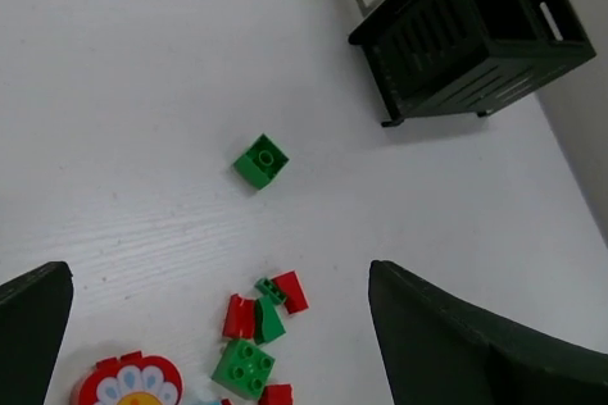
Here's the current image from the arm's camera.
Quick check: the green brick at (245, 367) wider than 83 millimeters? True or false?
false
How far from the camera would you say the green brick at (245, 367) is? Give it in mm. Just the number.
347
